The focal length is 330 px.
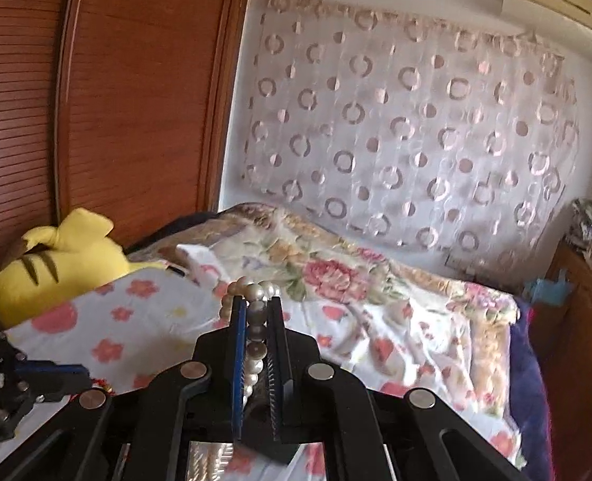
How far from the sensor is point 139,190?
1.07 metres

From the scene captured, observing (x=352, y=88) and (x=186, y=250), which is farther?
(x=352, y=88)

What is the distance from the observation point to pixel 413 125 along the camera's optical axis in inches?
72.45

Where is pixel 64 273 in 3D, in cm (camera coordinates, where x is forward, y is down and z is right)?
(62.0, 8.4, -53.6)

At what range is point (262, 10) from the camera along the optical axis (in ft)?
6.27

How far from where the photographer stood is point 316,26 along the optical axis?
183.7 centimetres

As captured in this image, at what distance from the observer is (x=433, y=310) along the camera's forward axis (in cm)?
112.0

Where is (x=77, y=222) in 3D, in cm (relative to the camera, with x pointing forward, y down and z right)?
(62.9, -3.8, -50.1)

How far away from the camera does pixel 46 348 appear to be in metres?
0.32

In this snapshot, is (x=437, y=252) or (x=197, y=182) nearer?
(x=197, y=182)

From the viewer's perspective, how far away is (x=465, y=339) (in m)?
0.97

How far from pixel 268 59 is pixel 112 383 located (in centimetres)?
224.1

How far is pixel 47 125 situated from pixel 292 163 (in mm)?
1717

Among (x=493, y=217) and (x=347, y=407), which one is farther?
(x=493, y=217)

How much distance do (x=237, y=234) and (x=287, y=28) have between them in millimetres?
1579

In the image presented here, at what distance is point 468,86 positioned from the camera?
1.62 m

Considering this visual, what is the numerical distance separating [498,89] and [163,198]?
1949 millimetres
